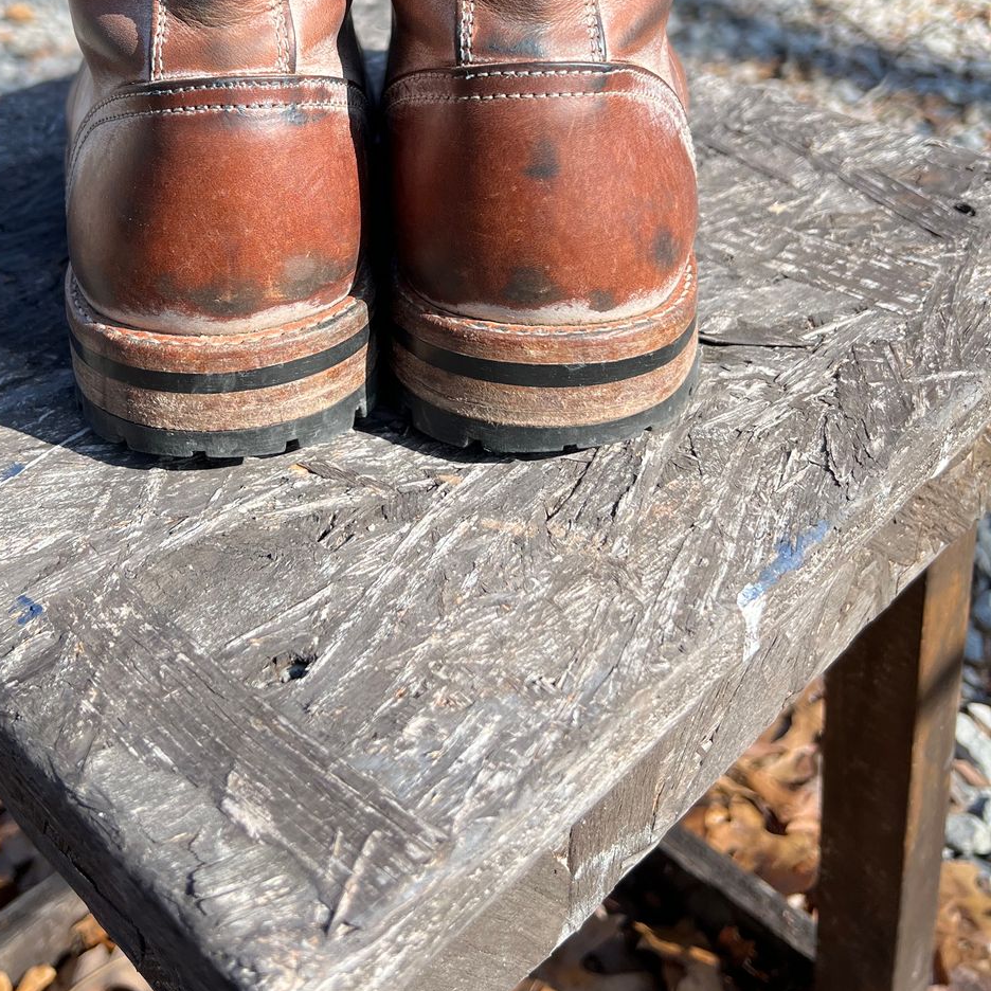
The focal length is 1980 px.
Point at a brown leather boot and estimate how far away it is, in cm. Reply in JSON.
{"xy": [214, 51], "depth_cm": 49.6}
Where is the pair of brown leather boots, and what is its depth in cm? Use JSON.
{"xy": [471, 48], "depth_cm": 49.9}
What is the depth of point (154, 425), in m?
0.51
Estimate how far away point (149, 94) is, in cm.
49.6
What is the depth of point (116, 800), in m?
0.42
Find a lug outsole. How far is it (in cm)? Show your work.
Location: (231, 440)
Edge pixels: (102, 437), (366, 417)
Apparent size = sqrt((366 - 102)**2 + (437 - 417)**2) = 265 px
True size ~ 6.8 cm
Depth = focal length * true size / apparent size = 1980 * 6.8 / 265 = 50.8 cm
